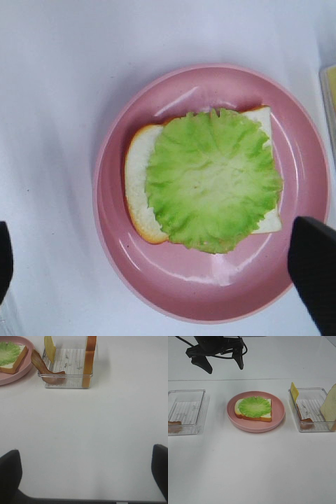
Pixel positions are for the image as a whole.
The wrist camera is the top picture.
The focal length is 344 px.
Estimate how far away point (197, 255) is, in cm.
30.3
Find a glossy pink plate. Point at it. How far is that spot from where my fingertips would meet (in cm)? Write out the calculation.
Where the fingertips would meet: pixel (150, 243), depth: about 12.1 cm
Glossy pink plate: pixel (208, 303), depth: about 29.4 cm
Ahead = object depth - fingertip depth = 29.4 - 12.1 = 17.3 cm
Right of the fingertips: about 4.9 cm
Down from the fingertips: about 9.6 cm
Straight-line distance = sqrt(ahead^2 + right^2 + down^2) = sqrt(17.3^2 + 4.9^2 + 9.6^2) = 20.4 cm
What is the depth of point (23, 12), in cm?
26.7
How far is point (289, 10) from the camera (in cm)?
32.5
